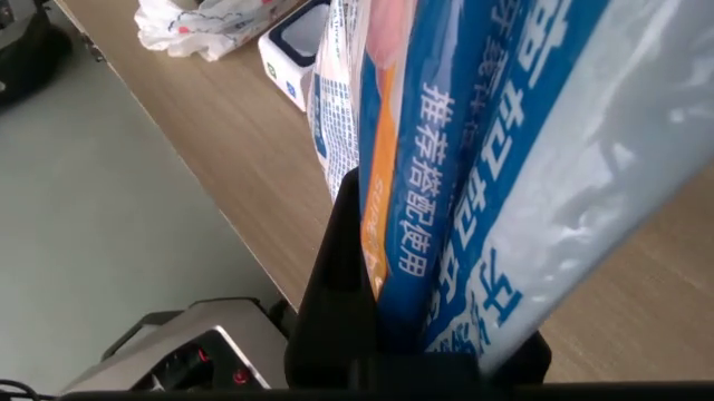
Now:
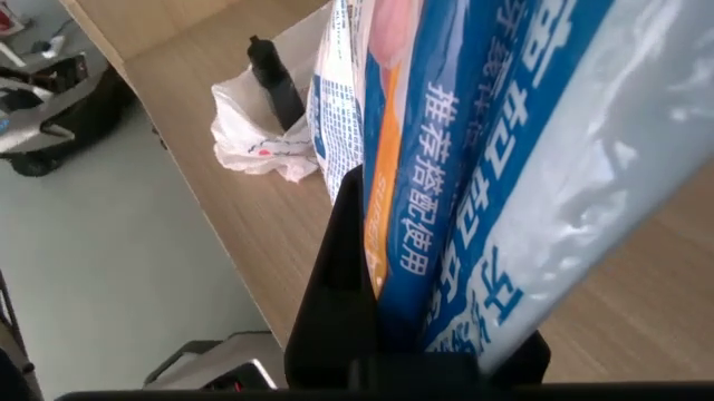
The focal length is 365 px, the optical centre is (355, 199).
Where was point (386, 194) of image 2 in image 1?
moved
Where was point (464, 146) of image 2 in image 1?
on the gripper
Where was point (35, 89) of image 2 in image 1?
out of view
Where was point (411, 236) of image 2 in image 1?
moved
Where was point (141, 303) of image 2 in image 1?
[92, 247]
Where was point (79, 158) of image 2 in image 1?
[14, 111]
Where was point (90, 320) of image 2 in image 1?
[39, 266]
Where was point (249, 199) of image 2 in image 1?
[172, 76]
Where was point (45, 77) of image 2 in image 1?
out of view
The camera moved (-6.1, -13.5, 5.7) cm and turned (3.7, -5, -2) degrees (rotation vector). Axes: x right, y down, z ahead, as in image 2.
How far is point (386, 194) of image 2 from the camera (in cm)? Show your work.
Same point in image 1: it moved, so can't triangulate
Estimated depth ~ 7.2 cm
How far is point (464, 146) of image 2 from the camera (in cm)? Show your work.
Same point in image 1: it moves with the camera, so can't triangulate
Estimated depth ~ 6.1 cm
